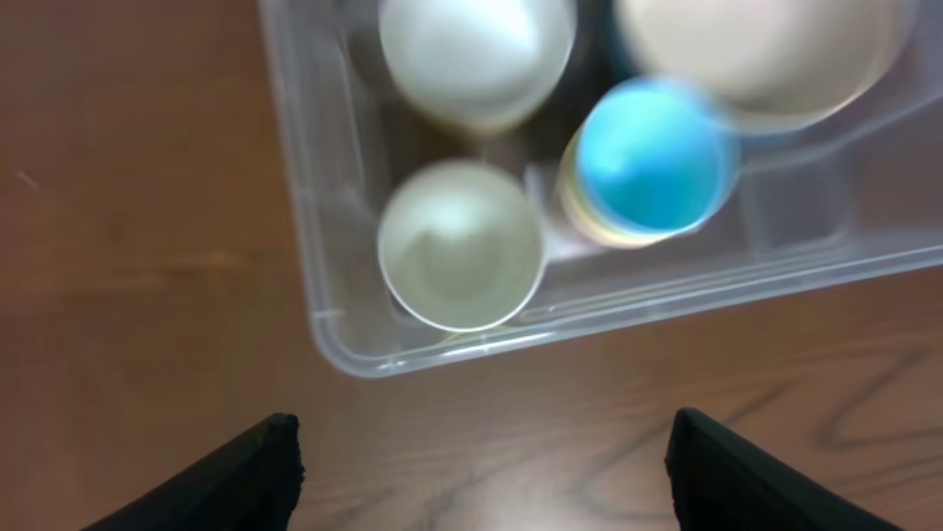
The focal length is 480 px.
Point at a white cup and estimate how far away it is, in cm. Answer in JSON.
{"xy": [460, 241], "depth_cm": 22.0}
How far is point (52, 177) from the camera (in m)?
0.338
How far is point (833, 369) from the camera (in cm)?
35.3
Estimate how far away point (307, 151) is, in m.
0.347
